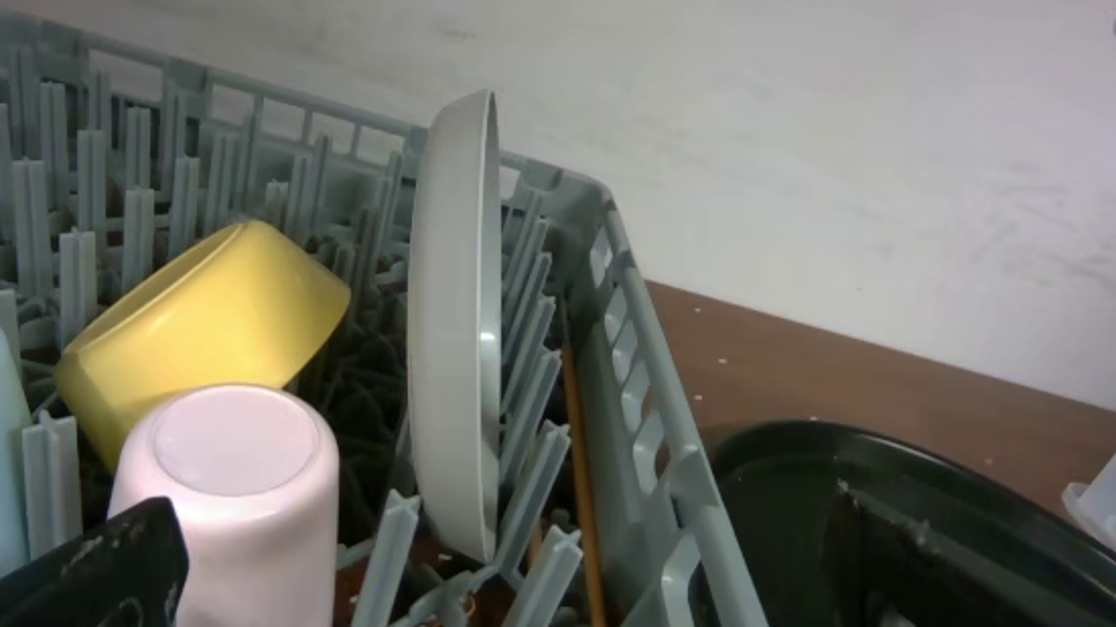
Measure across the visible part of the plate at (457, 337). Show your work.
Physical size ≈ 15.9 cm
Opposite edges: (454, 102), (454, 548)
Size in the image = 548 - 102 = 446 px
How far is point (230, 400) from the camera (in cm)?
19.7
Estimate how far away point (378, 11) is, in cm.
54.7
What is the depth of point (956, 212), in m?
0.618
